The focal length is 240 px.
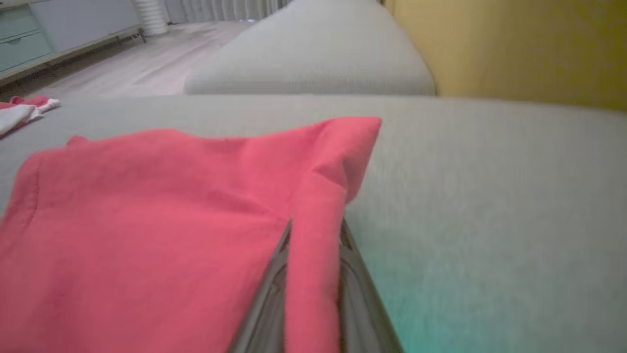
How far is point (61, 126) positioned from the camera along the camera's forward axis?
0.928 feet

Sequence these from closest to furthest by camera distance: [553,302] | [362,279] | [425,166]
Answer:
[362,279] < [553,302] < [425,166]

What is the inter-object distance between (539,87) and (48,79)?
2877mm

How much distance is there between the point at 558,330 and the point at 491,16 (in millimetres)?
442

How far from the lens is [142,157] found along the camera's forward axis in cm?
13.0

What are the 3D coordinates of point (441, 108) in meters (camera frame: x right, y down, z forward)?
(0.140, -0.096, 0.264)

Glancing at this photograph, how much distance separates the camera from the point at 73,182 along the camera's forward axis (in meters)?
0.129

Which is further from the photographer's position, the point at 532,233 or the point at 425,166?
the point at 425,166

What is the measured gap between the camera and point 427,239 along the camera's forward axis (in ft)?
0.453

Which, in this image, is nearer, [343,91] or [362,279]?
[362,279]

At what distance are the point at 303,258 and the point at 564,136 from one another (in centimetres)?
29.7

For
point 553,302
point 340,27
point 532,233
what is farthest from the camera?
point 340,27

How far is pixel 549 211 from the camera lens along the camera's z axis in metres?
0.149

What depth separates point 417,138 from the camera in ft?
0.698

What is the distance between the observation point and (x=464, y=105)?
0.272 metres

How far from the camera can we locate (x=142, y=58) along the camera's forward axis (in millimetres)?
1964

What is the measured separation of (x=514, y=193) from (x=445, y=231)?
6.6cm

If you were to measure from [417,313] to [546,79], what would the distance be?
467 millimetres

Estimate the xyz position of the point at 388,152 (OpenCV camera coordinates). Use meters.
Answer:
(0.061, -0.036, 0.198)

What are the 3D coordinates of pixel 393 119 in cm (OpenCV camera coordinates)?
(8.0, -7.8, 24.3)

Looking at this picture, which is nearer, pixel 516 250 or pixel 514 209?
pixel 516 250

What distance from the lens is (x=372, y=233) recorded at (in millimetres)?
142

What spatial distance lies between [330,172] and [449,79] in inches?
19.72
